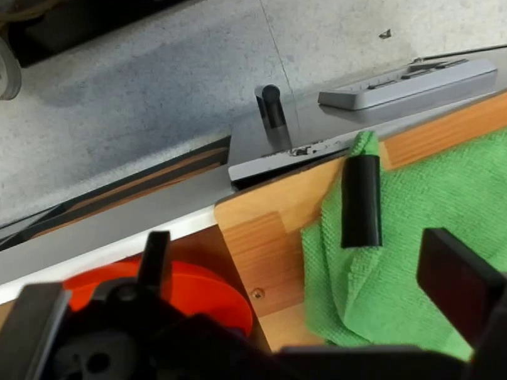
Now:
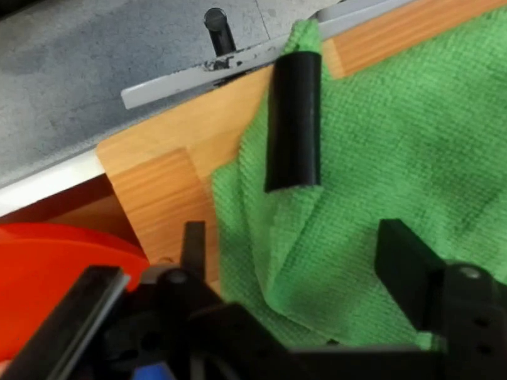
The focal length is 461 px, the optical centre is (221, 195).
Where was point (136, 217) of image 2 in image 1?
[239, 258]
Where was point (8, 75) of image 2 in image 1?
[50, 107]
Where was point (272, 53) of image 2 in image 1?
[338, 145]
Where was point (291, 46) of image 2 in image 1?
[358, 150]
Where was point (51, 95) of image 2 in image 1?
[88, 125]
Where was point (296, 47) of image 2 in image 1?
[363, 151]
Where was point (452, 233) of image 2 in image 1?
hidden
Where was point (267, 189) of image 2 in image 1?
[343, 246]
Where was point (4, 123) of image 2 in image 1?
[44, 150]
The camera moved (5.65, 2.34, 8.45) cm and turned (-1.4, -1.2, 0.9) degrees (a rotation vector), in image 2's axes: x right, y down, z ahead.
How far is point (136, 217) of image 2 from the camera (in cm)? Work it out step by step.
Match in image 1: (239, 258)
Lens distortion: small
Corrected for the turn = (239, 258) rotated by (1.4, 1.2, -0.9) degrees = (250, 246)
Shift in x = 250 - 136 = 114 px
Pixels from centre = 250 - 221 = 29 px
Depth = (focal length × move right - pixels from centre × move ahead) / shift = (461 × 5.65 - 29 × 8.45) / 114 = (2604.65 - 245.05) / 114 = 2359.6 / 114 = 20.7 cm
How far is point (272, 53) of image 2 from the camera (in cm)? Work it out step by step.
Match in image 1: (338, 145)
Lens distortion: small
Corrected for the turn = (338, 145) rotated by (1.4, 1.2, -0.9) degrees = (348, 131)
Shift in y = 131 - 53 = 78 px
Pixels from centre = 131 - 195 = -64 px
Depth = (focal length × move down - pixels from centre × move ahead) / shift = (461 × 2.34 - (-64) × 8.45) / 78 = (1078.74 - (-540.8)) / 78 = 1619.54 / 78 = 20.8 cm
